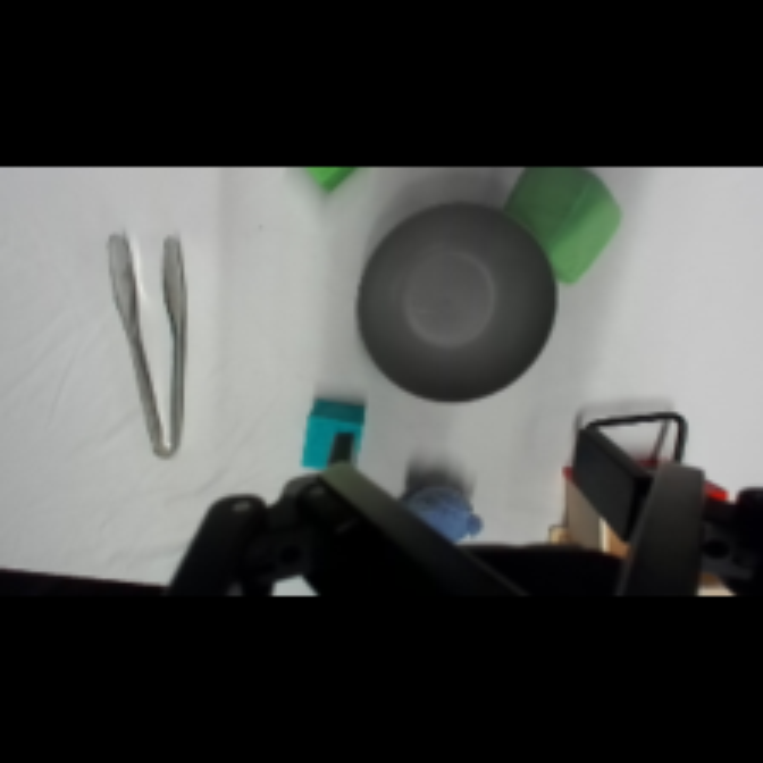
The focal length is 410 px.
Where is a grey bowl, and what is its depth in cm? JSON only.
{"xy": [458, 304], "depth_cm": 42.0}
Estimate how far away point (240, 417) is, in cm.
46.1
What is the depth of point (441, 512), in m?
0.406
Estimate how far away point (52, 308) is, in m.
0.429
